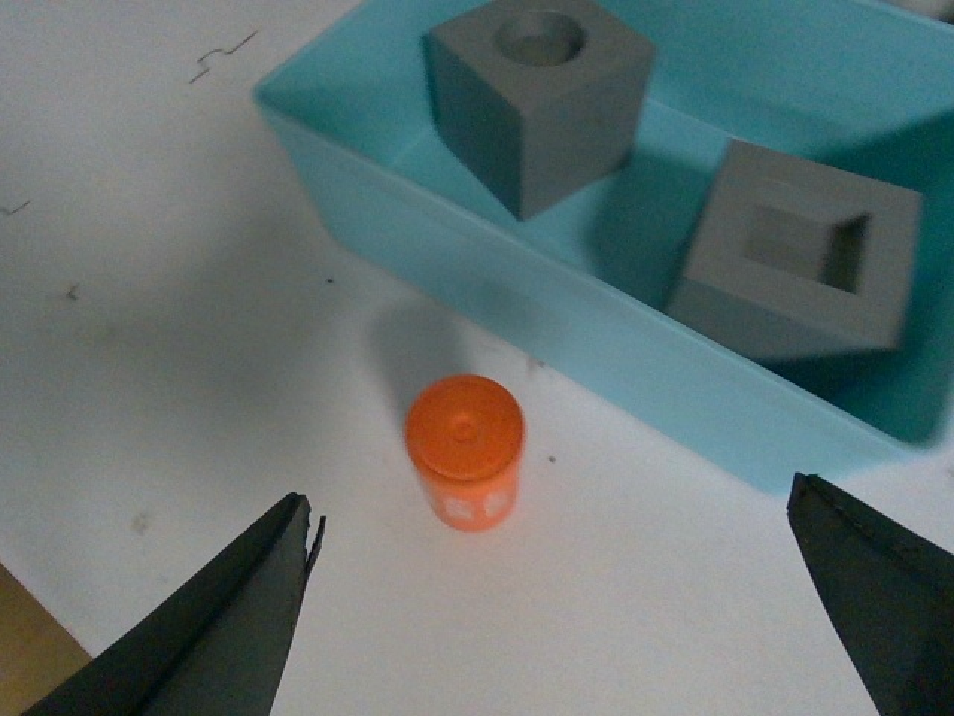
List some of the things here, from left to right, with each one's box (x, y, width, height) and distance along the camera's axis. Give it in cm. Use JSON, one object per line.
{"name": "orange cylinder", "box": [405, 374, 120, 157], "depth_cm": 22.5}
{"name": "gray block", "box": [428, 0, 226, 219], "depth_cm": 30.1}
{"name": "gray block", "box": [666, 140, 255, 222], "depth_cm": 26.4}

